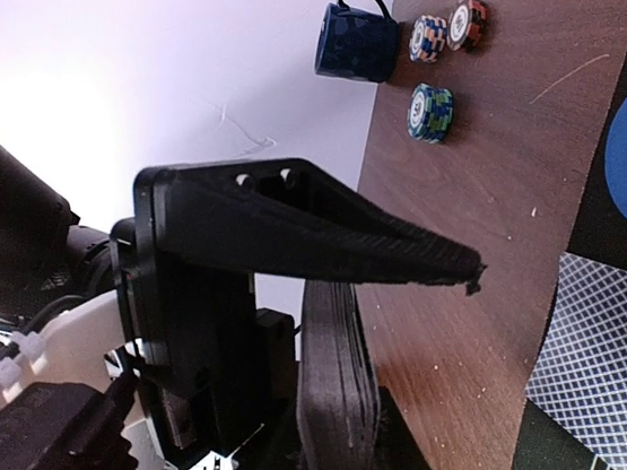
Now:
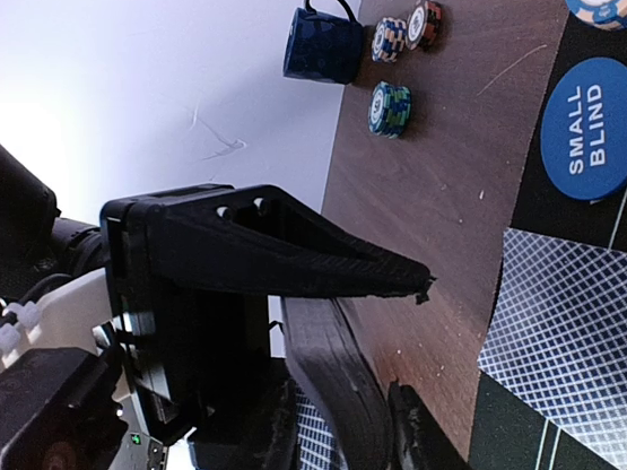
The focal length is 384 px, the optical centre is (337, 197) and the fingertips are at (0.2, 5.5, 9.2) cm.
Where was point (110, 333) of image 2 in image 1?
[123, 357]
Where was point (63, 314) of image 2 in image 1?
[73, 339]
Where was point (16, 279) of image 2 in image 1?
[26, 299]
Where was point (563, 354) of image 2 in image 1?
[619, 390]
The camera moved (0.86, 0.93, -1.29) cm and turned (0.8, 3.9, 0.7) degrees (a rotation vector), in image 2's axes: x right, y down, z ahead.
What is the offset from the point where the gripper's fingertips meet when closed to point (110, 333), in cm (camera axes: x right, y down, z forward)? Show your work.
Match in image 1: (123, 357)
Lens distortion: too large to triangulate
Estimated depth ≈ 11.5 cm
Right of the camera ≈ -8.2 cm
Down from the camera ≈ 4.9 cm
Offset = (right, down, depth) − fingertips = (-8.2, 4.9, 11.5) − (0.2, 5.5, 9.2) = (-8.4, -0.6, 2.3) cm
Between the fingers? no
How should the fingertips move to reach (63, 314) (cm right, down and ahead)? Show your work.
Match in image 1: (73, 339)
Lens distortion: too large to triangulate
Estimated depth ≈ 9.4 cm
Right of the camera ≈ -8.5 cm
Down from the camera ≈ 3.6 cm
Offset = (right, down, depth) − fingertips = (-8.5, 3.6, 9.4) − (0.2, 5.5, 9.2) = (-8.7, -1.9, 0.2) cm
Between the fingers? no
